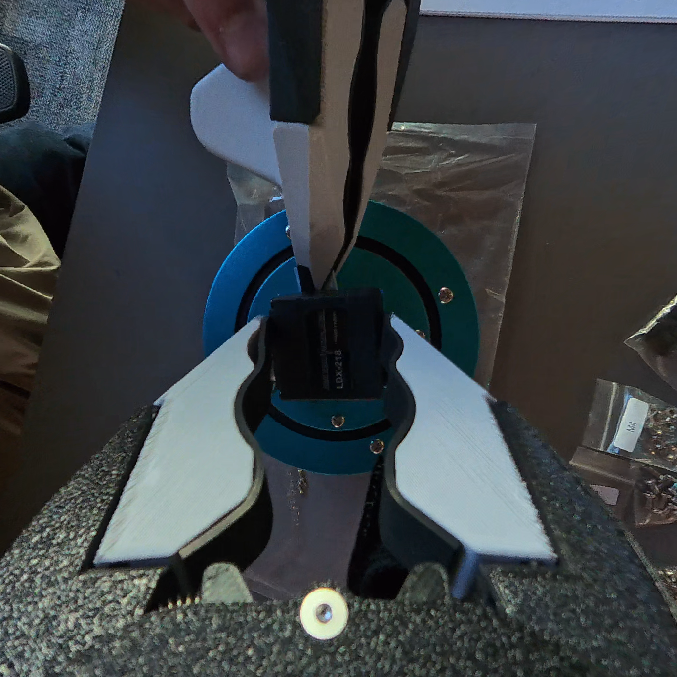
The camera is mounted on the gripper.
In terms of distance from the camera, does the black servo at (326, 348) exceed the round blue turntable at (413, 255)?
=> No
Which is nearest the camera out of the spot at pixel (27, 221) and the spot at pixel (547, 186)?
=> The spot at pixel (547, 186)
Which one is farther, camera-wise: the spot at pixel (440, 421) or the spot at pixel (201, 577)?
=> The spot at pixel (440, 421)
So how far away from us is the spot at pixel (232, 128) in this picture?
=> About 0.137 metres
Tell me how far it is between the round blue turntable at (413, 255) and the black servo at (326, 348).
=> About 0.059 metres
How far does the spot at pixel (310, 103) lie from the point of view of this shot?
=> About 0.110 metres
Estimate how far from the lens the spot at pixel (240, 90) is.
=> About 0.130 metres
